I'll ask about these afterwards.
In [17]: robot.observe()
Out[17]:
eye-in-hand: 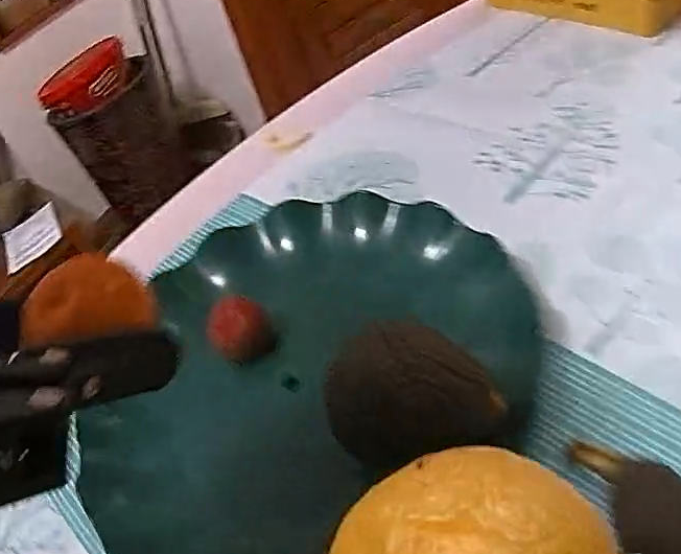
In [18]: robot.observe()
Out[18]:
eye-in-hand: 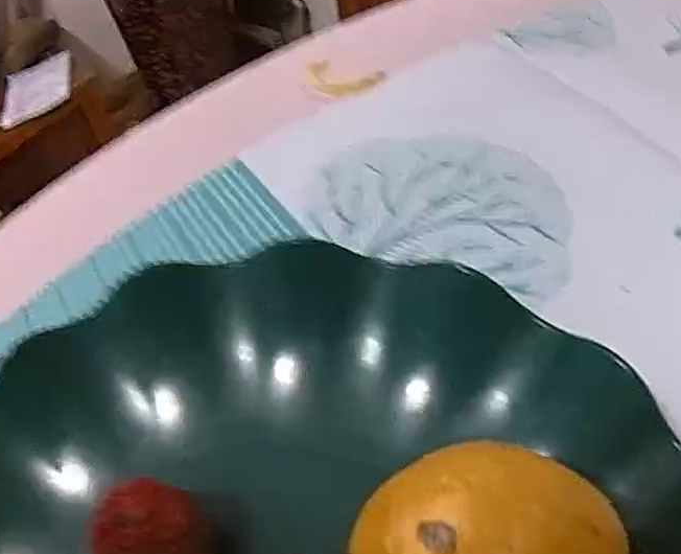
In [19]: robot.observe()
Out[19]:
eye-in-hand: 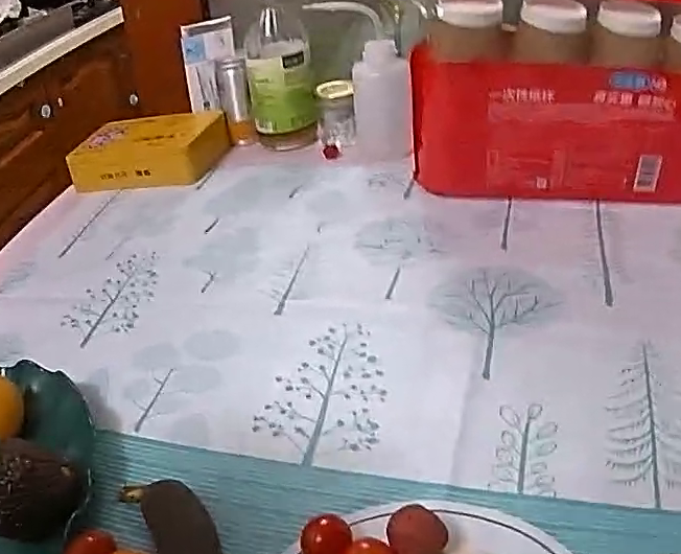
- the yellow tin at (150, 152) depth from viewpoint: 693 mm
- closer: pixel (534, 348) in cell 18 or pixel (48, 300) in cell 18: pixel (534, 348) in cell 18
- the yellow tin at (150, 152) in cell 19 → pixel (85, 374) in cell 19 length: 310 mm
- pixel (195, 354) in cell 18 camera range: 177 mm
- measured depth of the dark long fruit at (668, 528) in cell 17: 191 mm
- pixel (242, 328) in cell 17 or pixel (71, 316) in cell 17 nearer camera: pixel (71, 316) in cell 17
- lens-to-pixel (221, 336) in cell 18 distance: 177 mm
